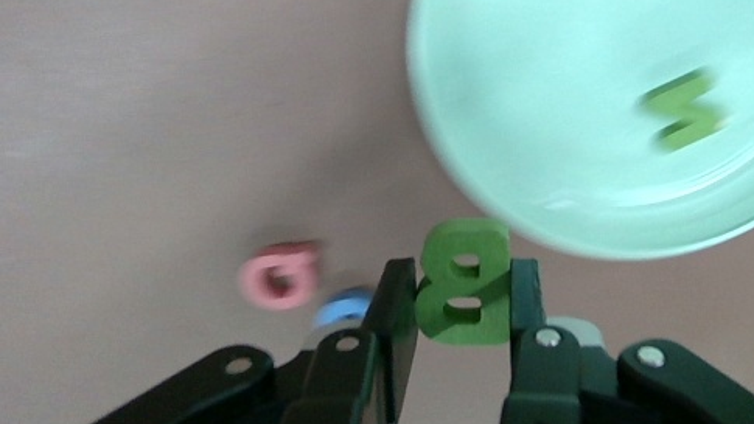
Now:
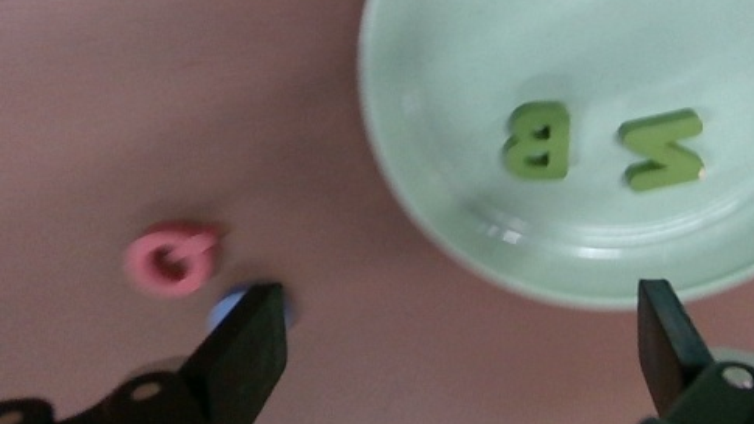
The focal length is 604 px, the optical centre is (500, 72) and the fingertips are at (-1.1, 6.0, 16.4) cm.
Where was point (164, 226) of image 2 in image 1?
[269, 249]
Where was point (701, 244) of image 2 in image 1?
[739, 186]
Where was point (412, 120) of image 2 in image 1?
[472, 121]
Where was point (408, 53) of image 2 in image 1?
[459, 64]
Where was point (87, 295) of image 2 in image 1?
[214, 319]
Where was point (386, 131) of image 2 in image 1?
[453, 132]
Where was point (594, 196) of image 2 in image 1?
[631, 161]
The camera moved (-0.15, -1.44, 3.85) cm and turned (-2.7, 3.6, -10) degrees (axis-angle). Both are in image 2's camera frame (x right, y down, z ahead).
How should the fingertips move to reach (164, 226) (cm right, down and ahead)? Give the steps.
Same point in image 1: (269, 249)
Lens distortion: small
Without the rotation = (269, 249) rotated by (2.7, -3.6, 10) degrees = (202, 177)
Shift in y = 177 − 226 = -49 px
Pixels from centre = 177 − 72 = 105 px
Depth = (focal length × move down − pixels from centre × move ahead) / shift = (604 × (-1.44) − 105 × 3.85) / (-49) = (-869.76 − 404.25) / (-49) = -1274.01 / (-49) = 26.0 cm
Right of the camera ≈ -14.7 cm
Down from the camera ≈ 6.7 cm
From the fingertips = (right, down, depth) − fingertips = (-14.7, 6.7, 26.0) − (-1.1, 6.0, 16.4) = (-13.6, 0.7, 9.6) cm
Between the fingers? no
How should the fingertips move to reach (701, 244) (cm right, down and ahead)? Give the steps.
Same point in image 1: (739, 186)
Lens distortion: small
Without the rotation = (739, 186) rotated by (2.7, -3.6, 10) degrees = (674, 190)
Shift in y = 190 − 244 = -54 px
Pixels from centre = 190 − 72 = 118 px
Depth = (focal length × move down − pixels from centre × move ahead) / shift = (604 × (-1.44) − 118 × 3.85) / (-54) = (-869.76 − 454.3) / (-54) = -1324.06 / (-54) = 24.5 cm
Right of the camera = (x − centre x) × depth / focal length = (701 − 500) × 24.5 / 604 = 8.2 cm
Down from the camera = (y − centre y) × depth / focal length = (244 − 72) × 24.5 / 604 = 7.0 cm
From the fingertips = (right, down, depth) − fingertips = (8.2, 7.0, 24.5) − (-1.1, 6.0, 16.4) = (9.3, 1.0, 8.1) cm
Between the fingers? no
